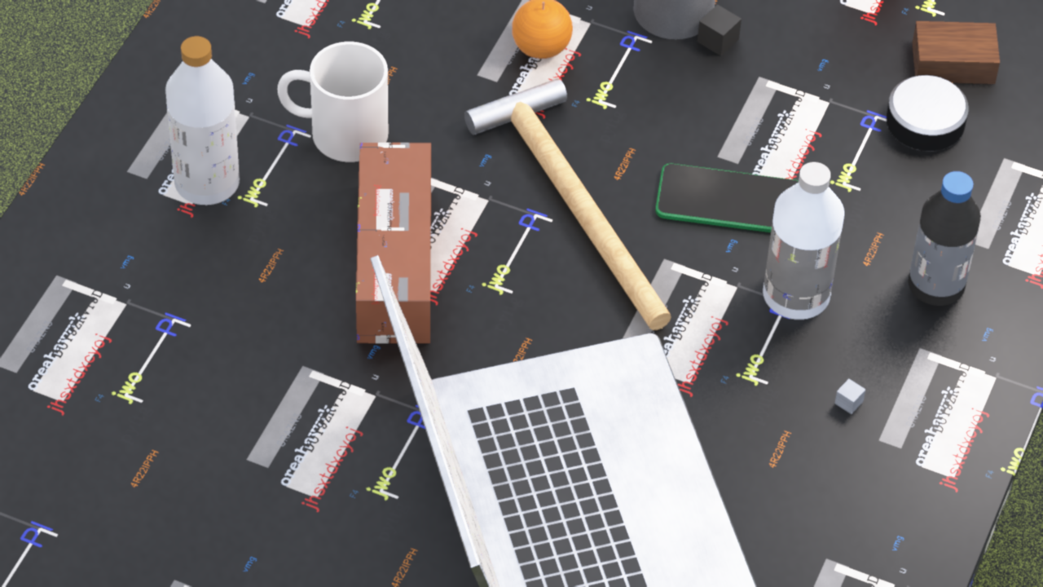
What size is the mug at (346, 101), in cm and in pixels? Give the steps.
Real size ≈ 10.9 cm
Endpoints: (315, 56), (375, 142)
Size in pixels = √((375 - 315)² + (142 - 56)²) = 105 px
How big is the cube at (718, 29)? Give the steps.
Real size ≈ 4.7 cm
Endpoints: (701, 19), (737, 41)
Size in pixels = √((737 - 701)² + (41 - 19)²) = 42 px
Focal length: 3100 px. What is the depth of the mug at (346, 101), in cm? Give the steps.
Depth = focal length · real size / size in pixels = 3100 · 10.9 / 105 = 321.8 cm
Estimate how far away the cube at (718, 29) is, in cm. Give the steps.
Depth = focal length · real size / size in pixels = 3100 · 4.7 / 42 = 346.9 cm
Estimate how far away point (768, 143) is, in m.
3.32
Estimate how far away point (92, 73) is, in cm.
438.6
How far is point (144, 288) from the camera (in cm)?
317.2
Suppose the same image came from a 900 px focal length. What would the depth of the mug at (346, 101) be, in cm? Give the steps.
Depth = focal length · real size / size in pixels = 900 · 10.9 / 105 = 93.4 cm
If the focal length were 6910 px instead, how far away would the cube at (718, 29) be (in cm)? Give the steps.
Depth = focal length · real size / size in pixels = 6910 · 4.7 / 42 = 773.3 cm
